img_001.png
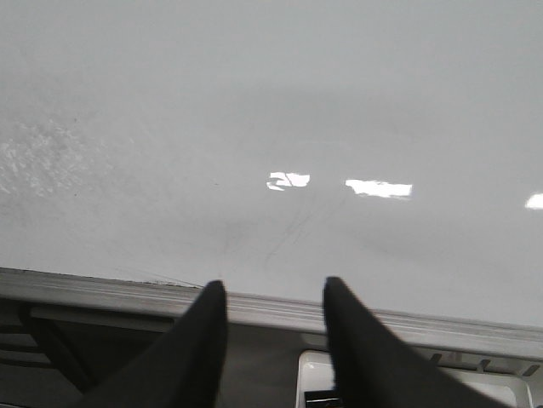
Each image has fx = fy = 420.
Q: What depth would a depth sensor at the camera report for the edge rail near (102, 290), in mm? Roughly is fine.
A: 279 millimeters
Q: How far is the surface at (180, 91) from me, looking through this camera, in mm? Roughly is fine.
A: 256 millimeters
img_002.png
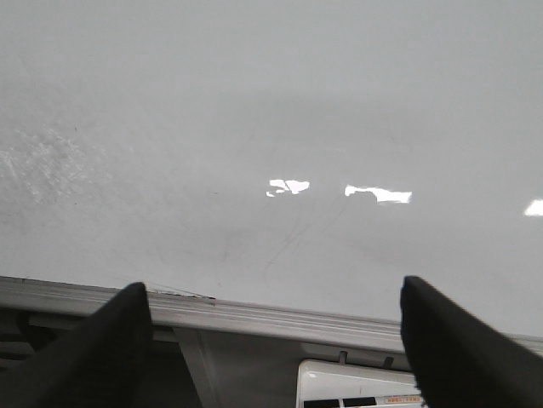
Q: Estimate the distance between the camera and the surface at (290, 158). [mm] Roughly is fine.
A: 253 millimeters
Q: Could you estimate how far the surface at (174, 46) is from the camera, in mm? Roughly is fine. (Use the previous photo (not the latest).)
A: 252 millimeters
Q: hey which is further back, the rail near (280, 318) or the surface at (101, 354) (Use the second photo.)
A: the rail near (280, 318)
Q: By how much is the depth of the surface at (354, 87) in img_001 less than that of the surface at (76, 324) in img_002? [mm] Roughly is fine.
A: 164 millimeters
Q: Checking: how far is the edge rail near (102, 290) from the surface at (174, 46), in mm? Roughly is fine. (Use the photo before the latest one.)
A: 163 millimeters
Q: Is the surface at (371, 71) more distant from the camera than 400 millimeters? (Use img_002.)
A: no
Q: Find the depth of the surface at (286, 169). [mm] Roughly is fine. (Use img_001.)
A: 254 millimeters
